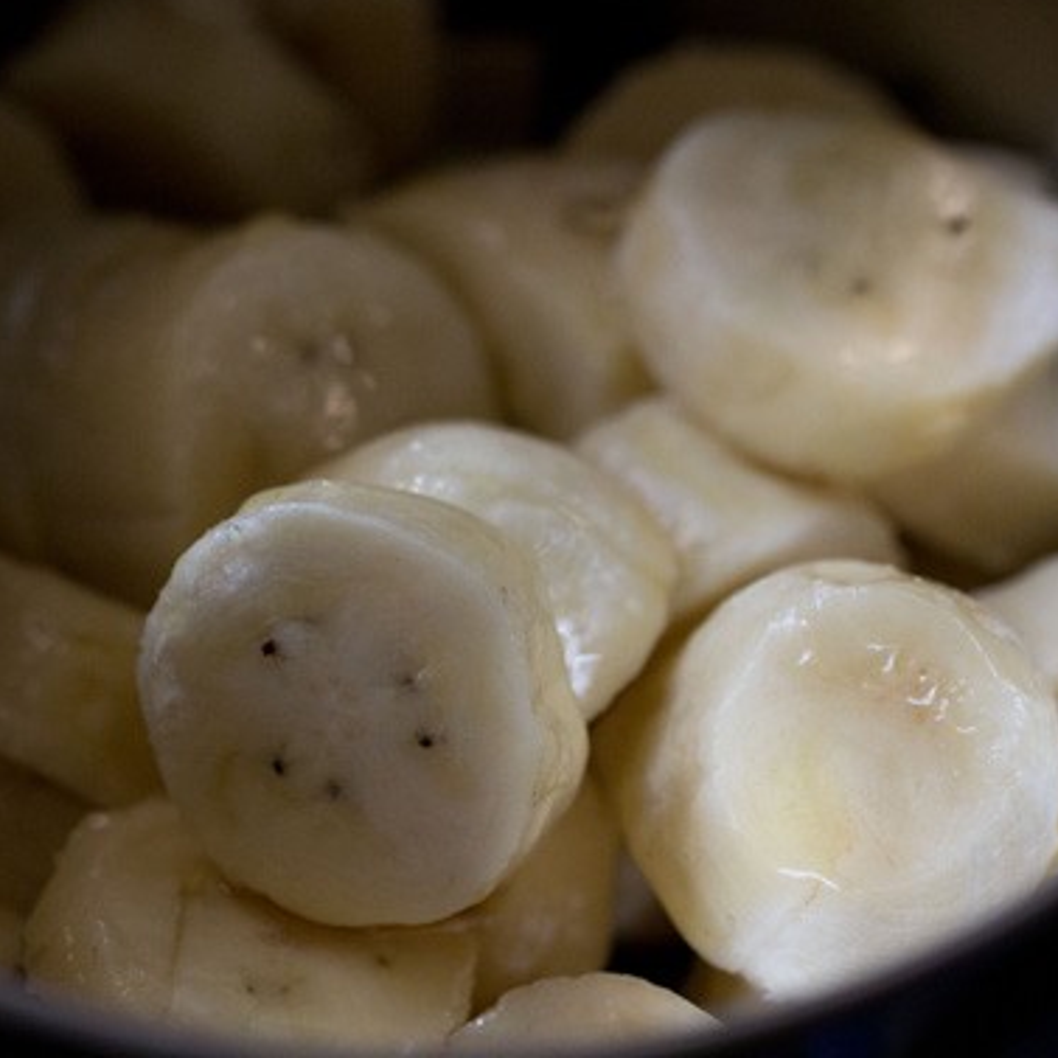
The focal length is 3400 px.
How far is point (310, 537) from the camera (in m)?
0.202
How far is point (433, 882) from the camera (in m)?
0.205
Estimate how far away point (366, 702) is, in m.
0.203
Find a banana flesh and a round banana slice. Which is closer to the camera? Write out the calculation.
Banana flesh: at (837, 775), depth ≈ 20.7 cm
Round banana slice: at (843, 287), depth ≈ 24.0 cm
Compare the depths: 20.7 < 24.0
Answer: banana flesh
